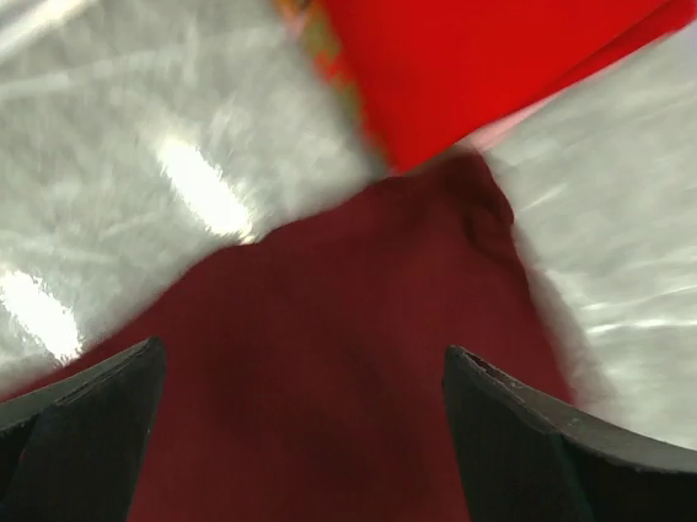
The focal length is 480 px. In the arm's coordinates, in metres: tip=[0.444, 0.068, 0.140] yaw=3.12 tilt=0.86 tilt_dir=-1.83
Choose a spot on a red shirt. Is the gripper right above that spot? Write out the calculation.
Red shirt: pixel (483, 62)
Where the gripper would land: (253, 318)
Error right in the image: about 0.097 m
Error up in the image: about 0.124 m
Image right, in the arm's axes = (cos(yaw), sin(yaw)) = (cos(3.12), sin(3.12)) = (-1.000, 0.022)
Image up, in the arm's axes = (-sin(yaw), cos(yaw)) = (-0.022, -1.000)
Move = error right * image right + error up * image up = 0.097 * (-1.000, 0.022) + 0.124 * (-0.022, -1.000) = (-0.100, -0.122) m
Target = tip + move = (0.444, 0.068) + (-0.100, -0.122) = (0.344, -0.054) m
Distance to move = sqrt((-0.100)^2 + (-0.122)^2) = 0.158 m
Lined up (within 0.02 m)? 0.158 >= 0.02, so no
